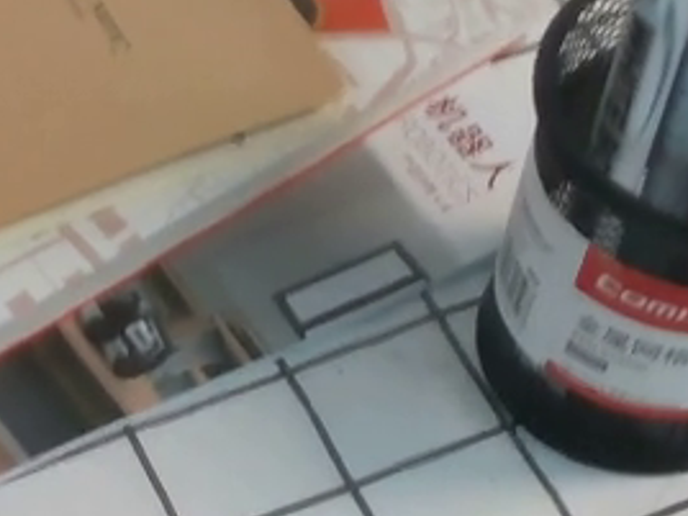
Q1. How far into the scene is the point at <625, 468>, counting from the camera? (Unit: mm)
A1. 431 mm

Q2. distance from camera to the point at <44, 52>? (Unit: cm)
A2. 47.4 cm

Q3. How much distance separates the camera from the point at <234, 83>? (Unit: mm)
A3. 468 mm

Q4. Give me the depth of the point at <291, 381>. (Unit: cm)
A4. 44.3 cm

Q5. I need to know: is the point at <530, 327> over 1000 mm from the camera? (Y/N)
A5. N

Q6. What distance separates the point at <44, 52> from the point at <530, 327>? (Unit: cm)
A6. 17.2 cm

